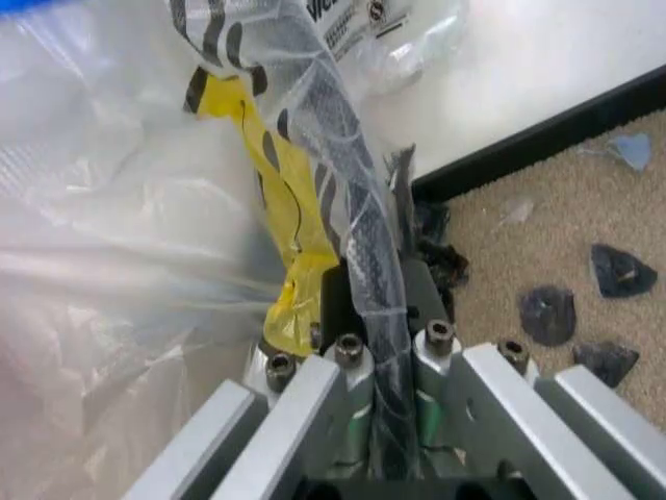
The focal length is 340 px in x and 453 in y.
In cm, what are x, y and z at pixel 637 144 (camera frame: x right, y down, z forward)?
(41.6, -10.7, 44.6)

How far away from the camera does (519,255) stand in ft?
1.480

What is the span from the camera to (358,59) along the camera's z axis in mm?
387

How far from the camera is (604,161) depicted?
457 mm

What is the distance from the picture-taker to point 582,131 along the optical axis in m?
0.474

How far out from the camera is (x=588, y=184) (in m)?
0.454

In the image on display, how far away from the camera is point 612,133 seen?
1.534ft

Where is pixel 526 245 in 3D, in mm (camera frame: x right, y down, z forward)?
(269, -6, 454)

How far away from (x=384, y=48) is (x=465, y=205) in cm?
23.4

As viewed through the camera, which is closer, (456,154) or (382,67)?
(382,67)

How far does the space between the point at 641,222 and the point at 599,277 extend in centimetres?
7.9

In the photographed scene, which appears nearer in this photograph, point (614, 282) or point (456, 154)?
point (614, 282)

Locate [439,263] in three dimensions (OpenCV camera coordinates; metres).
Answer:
(0.161, 0.013, 0.485)

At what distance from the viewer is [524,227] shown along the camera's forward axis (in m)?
0.465

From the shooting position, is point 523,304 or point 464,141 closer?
point 523,304

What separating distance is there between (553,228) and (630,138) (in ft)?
0.473

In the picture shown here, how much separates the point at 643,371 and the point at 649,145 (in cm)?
24.5

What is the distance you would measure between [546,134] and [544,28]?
0.392 feet

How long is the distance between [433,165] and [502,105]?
10.8 cm

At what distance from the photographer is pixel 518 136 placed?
48.1cm

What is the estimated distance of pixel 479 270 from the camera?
1.531 feet
